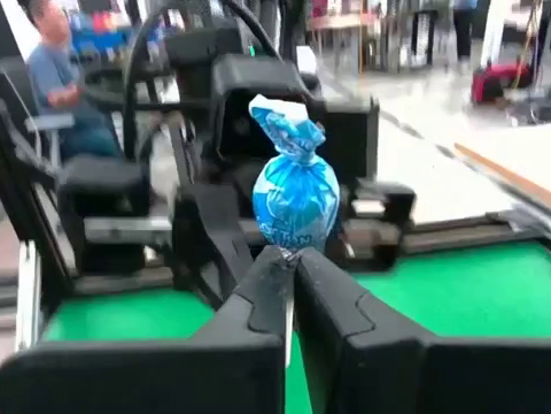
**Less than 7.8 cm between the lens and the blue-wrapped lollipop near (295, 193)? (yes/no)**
No.

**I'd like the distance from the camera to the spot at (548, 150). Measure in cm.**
From where the picture was taken, the spot at (548, 150) is about 81.4 cm away.

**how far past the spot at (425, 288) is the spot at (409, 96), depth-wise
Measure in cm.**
From the camera, the spot at (409, 96) is more distant than the spot at (425, 288) by 391.2 cm.

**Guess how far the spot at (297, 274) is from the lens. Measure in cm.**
The camera sees the spot at (297, 274) at a depth of 8.9 cm.

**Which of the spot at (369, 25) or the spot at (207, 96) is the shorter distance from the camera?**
Comparing how far the spot at (369, 25) and the spot at (207, 96) are from the camera, the nearer is the spot at (207, 96).

